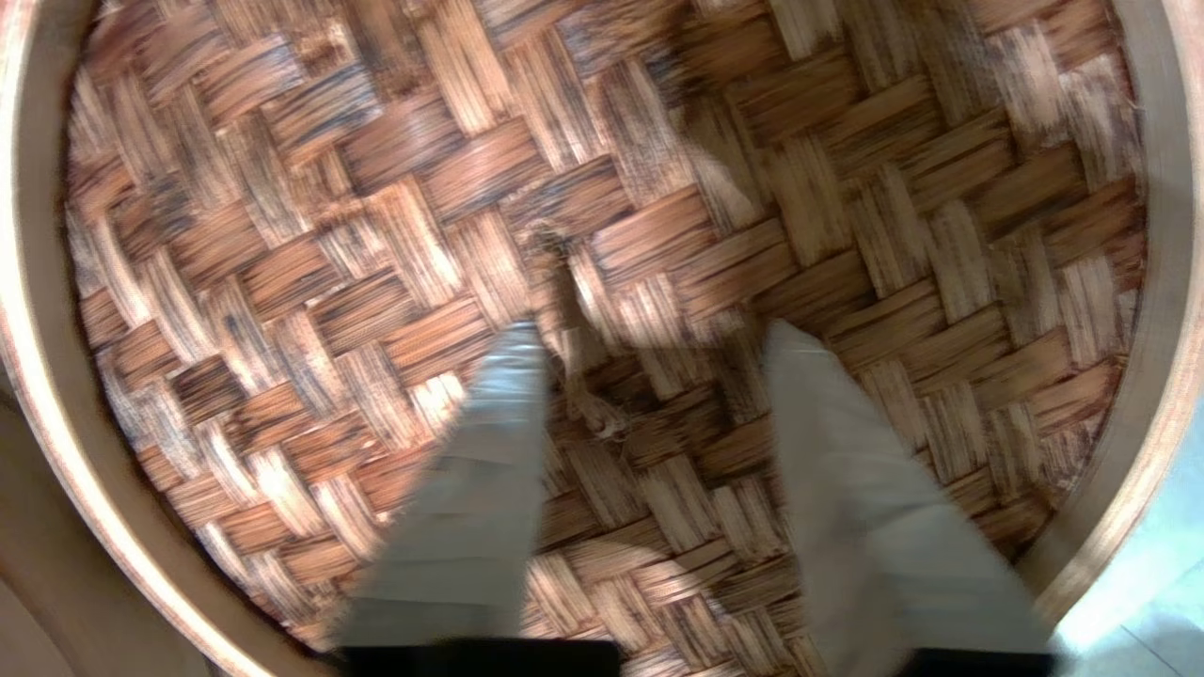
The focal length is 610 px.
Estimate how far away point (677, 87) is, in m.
0.118
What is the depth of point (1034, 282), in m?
0.129
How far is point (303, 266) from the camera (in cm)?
13.3
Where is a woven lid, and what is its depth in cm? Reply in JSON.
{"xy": [842, 165], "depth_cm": 12.1}
